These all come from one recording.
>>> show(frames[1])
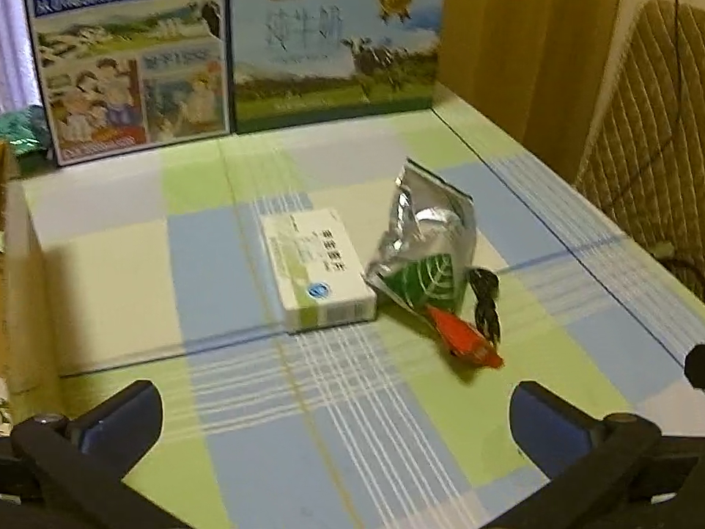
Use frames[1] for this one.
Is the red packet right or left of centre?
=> right
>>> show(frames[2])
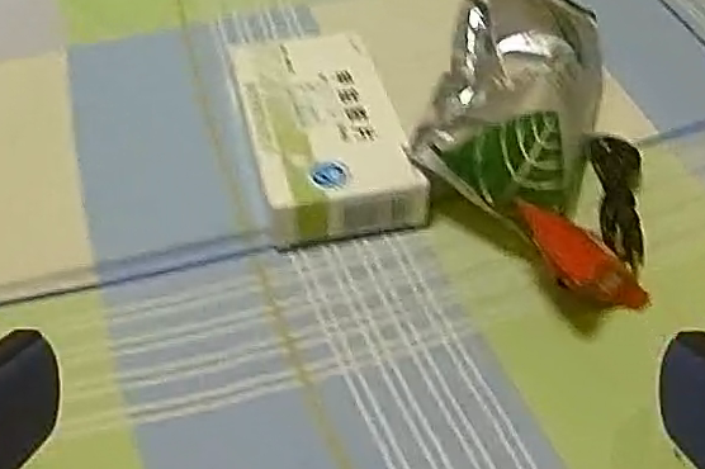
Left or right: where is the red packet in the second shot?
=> right
